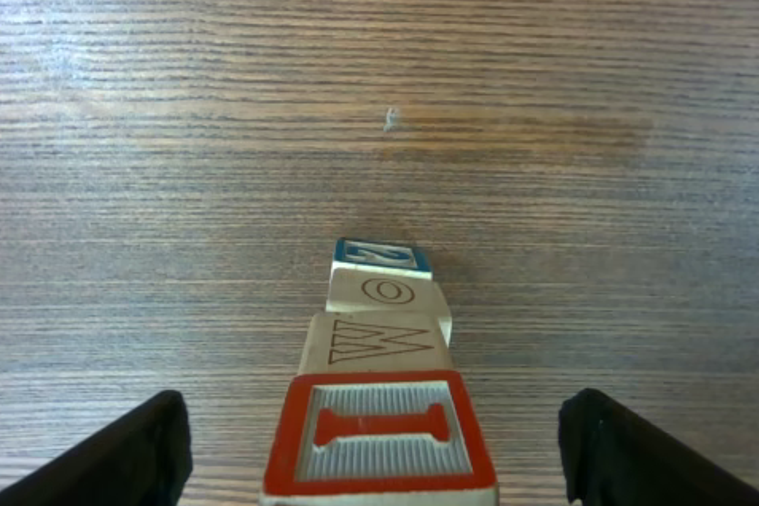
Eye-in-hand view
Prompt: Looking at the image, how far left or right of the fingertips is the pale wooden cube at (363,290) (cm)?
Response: Estimate: 0.5 centimeters left.

